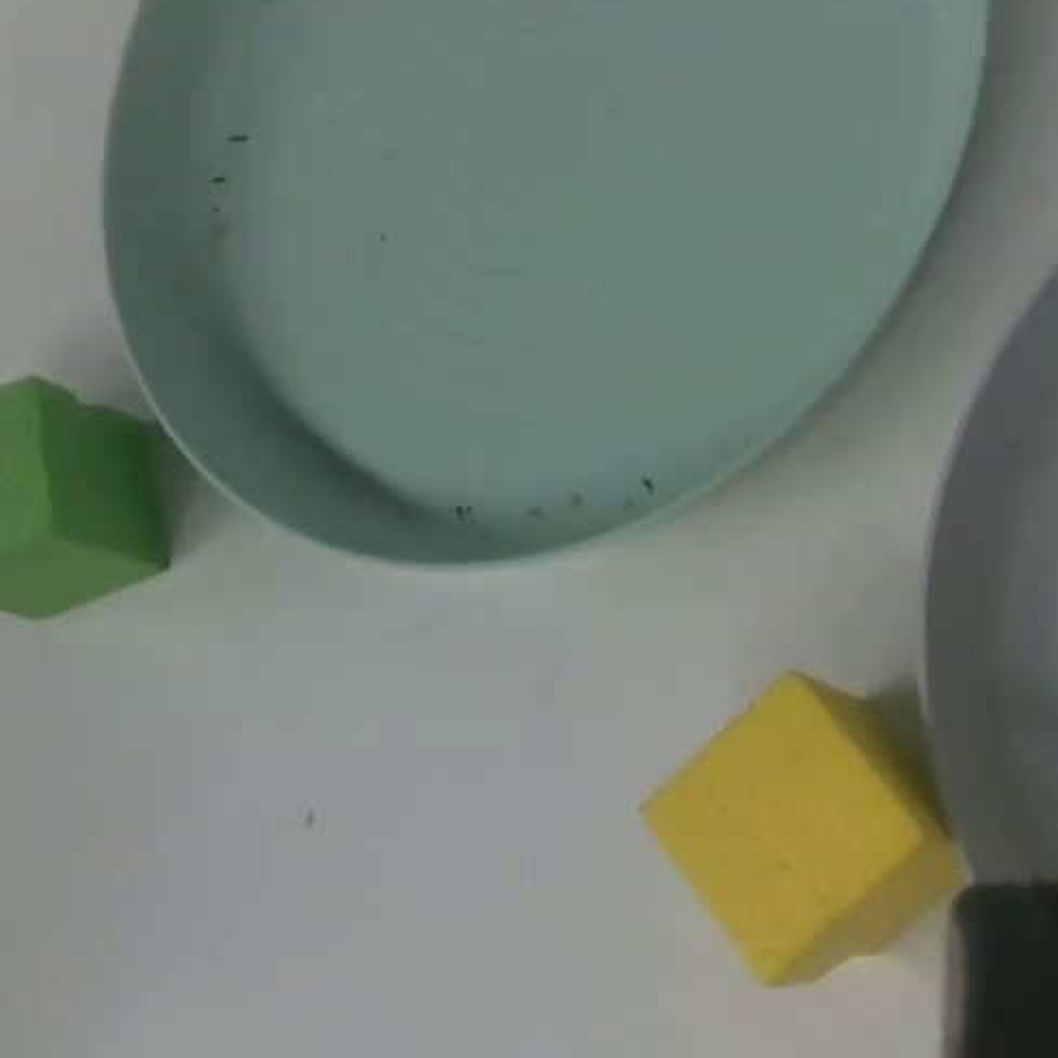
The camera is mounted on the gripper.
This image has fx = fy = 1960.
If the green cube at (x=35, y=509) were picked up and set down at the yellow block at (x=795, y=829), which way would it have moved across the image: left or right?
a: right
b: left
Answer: a
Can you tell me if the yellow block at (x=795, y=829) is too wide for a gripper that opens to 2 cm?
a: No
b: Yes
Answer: b
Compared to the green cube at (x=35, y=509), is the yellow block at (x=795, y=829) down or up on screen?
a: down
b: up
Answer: a
